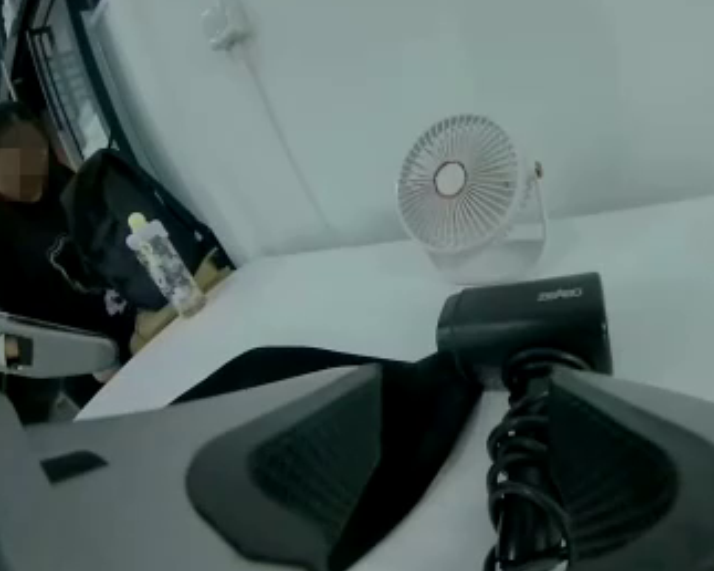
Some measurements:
From the lens, the dryer near (527,322) is about 189 mm away.
In the real scene, pixel (204,52) and the dryer near (527,322) are separated by 806 mm, point to point.
The estimated depth of pixel (653,144) from the camera is 320 mm.
